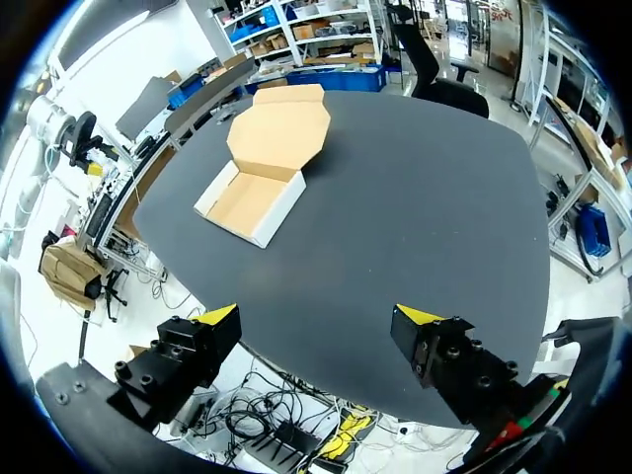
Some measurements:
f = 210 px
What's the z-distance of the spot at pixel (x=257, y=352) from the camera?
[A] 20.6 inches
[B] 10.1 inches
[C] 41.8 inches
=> [B]
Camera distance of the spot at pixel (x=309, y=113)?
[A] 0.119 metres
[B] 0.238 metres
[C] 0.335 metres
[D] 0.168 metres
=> [C]
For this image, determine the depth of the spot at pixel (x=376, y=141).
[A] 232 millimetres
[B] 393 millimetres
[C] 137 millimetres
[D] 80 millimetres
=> [B]
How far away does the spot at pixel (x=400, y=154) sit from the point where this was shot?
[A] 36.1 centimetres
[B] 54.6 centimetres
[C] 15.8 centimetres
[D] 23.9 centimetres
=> [A]
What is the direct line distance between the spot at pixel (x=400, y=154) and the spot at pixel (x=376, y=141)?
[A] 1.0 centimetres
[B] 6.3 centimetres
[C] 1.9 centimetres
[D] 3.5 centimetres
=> [B]
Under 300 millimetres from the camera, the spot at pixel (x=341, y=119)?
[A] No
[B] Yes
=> [A]
